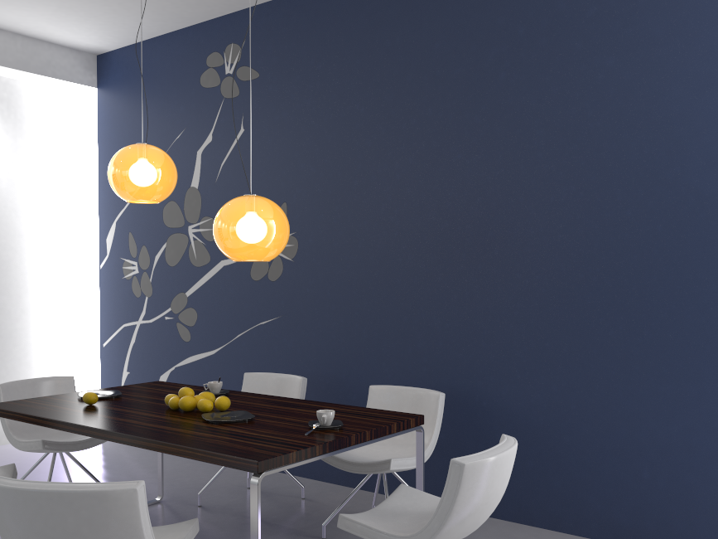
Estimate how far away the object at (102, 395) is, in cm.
414.6
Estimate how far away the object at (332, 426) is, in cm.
327.9
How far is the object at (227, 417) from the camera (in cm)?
347.1
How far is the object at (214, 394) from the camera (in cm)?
420.7
